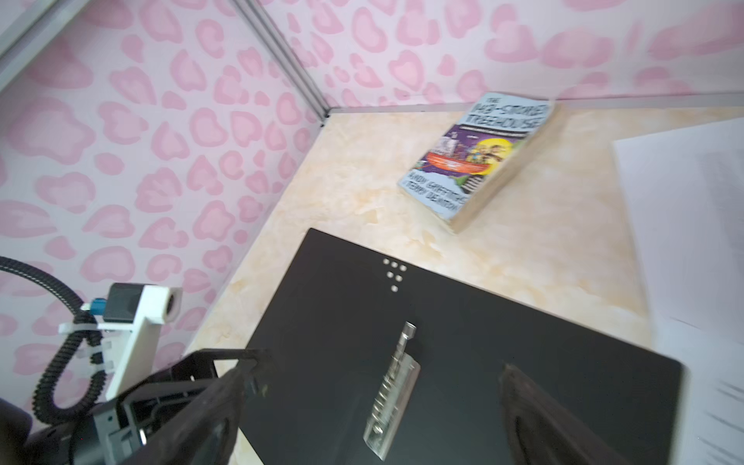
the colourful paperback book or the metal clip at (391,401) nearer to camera the metal clip
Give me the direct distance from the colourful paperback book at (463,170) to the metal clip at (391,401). 29.0 cm
